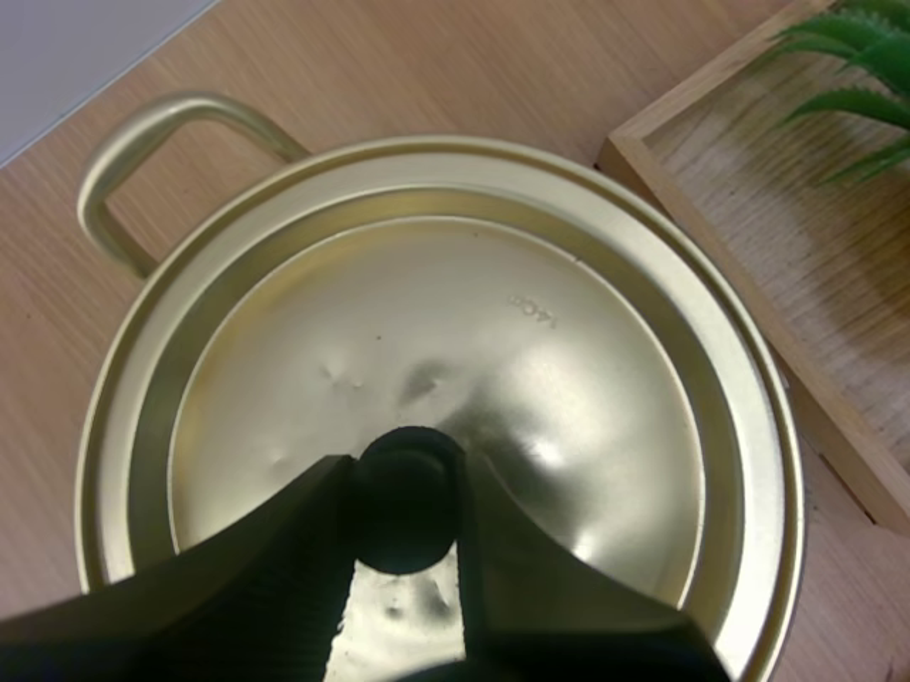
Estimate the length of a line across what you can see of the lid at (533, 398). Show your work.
Real span ≈ 16.2 cm
Endpoints: (116, 340), (792, 434)
Apparent span = √((792 - 116)² + (434 - 340)²) = 683 px
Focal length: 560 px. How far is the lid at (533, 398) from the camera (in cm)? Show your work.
Distance = focal length · real span / apparent span = 560 · 16.2 / 683 = 13.3 cm
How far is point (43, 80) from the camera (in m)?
0.223
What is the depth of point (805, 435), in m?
0.192
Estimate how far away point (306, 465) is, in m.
0.134
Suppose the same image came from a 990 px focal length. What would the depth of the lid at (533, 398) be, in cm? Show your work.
Distance = focal length · real span / apparent span = 990 · 16.2 / 683 = 23.5 cm
